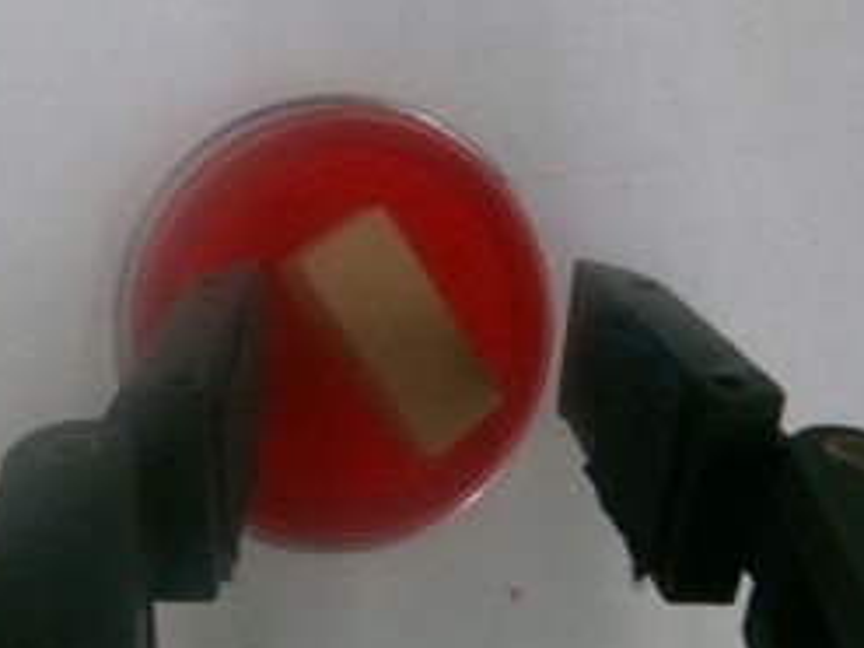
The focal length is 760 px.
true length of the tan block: 0.036 metres
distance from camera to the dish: 0.133 metres
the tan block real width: 0.016 metres
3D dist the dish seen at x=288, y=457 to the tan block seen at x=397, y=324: 0.037 metres
